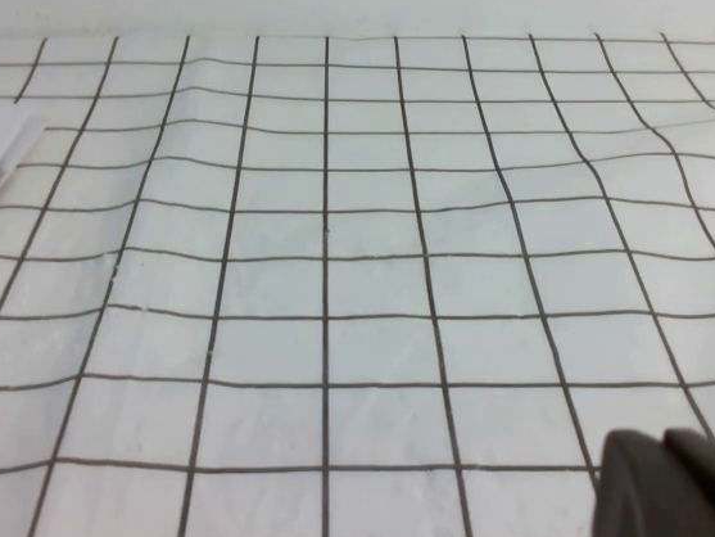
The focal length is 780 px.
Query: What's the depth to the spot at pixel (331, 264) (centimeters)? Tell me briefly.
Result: The camera sees the spot at pixel (331, 264) at a depth of 36.5 centimeters.
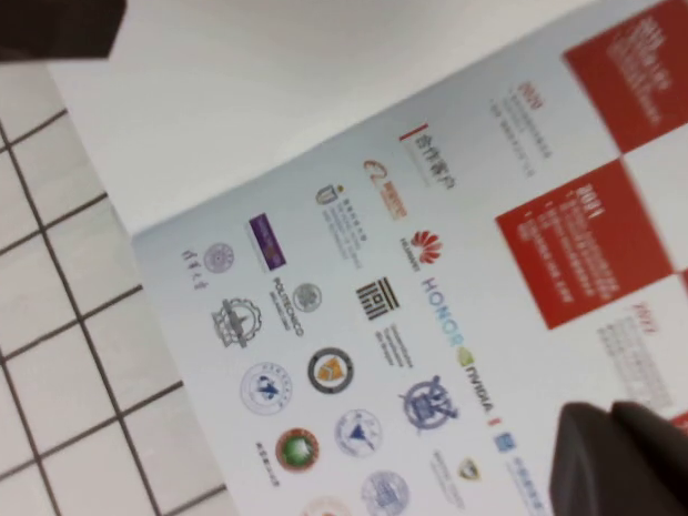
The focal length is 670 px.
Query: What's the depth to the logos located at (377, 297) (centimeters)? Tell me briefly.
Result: The camera sees the logos located at (377, 297) at a depth of 27.4 centimeters.
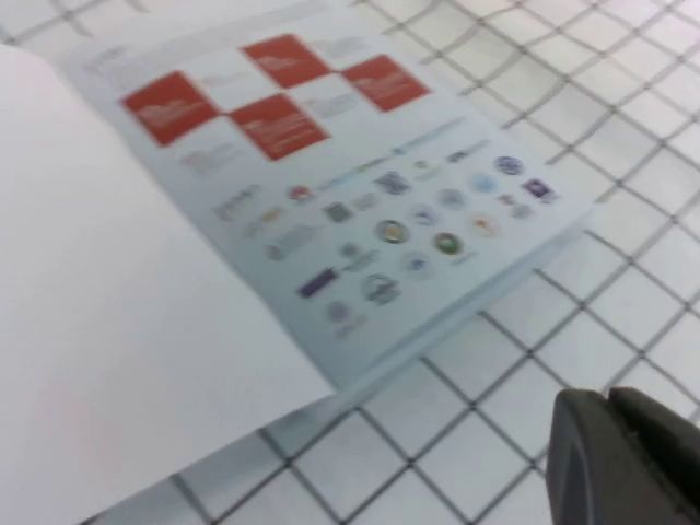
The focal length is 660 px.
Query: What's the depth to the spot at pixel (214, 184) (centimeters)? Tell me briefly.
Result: The camera sees the spot at pixel (214, 184) at a depth of 40.0 centimeters.
